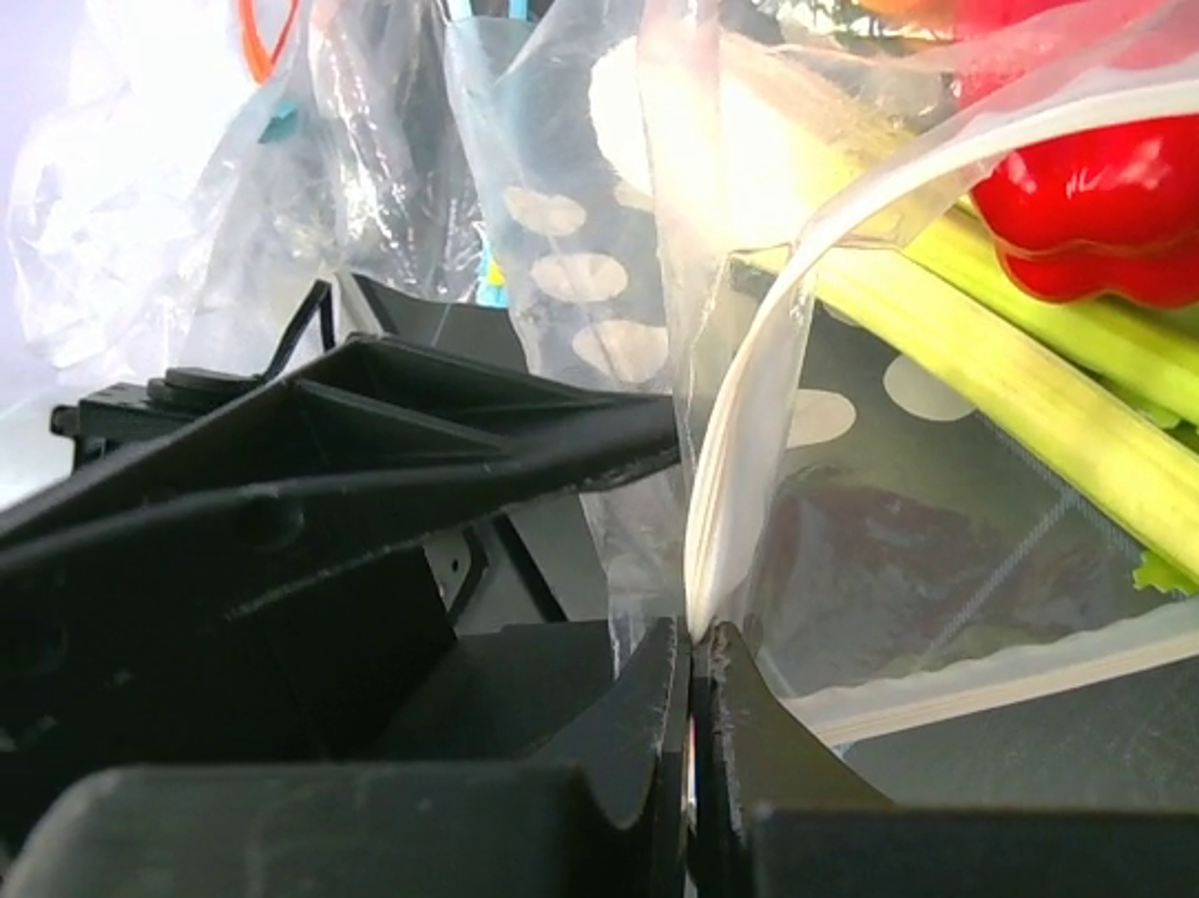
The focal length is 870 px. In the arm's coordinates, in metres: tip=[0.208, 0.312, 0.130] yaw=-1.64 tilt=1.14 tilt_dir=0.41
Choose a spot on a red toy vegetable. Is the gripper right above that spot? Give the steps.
Red toy vegetable: pixel (1147, 211)
Where the gripper would land: (1007, 620)
Offset right in the image ≈ 0.060 m
Offset up in the image ≈ 0.071 m
Image right, in the arm's axes = (cos(yaw), sin(yaw)) = (cos(-1.64), sin(-1.64)) = (-0.069, -0.998)
Image up, in the arm's axes = (-sin(yaw), cos(yaw)) = (0.998, -0.069)
Move = offset right × image right + offset up × image up = 0.060 × (-0.069, -0.998) + 0.071 × (0.998, -0.069) = (0.067, -0.065) m
New position = tip + move = (0.208, 0.312) + (0.067, -0.065) = (0.275, 0.247) m
Length of the move = √(0.067² + (-0.065)²) = 0.093 m
Lined up (within 0.02 m)? 0.093 ≥ 0.02, so no
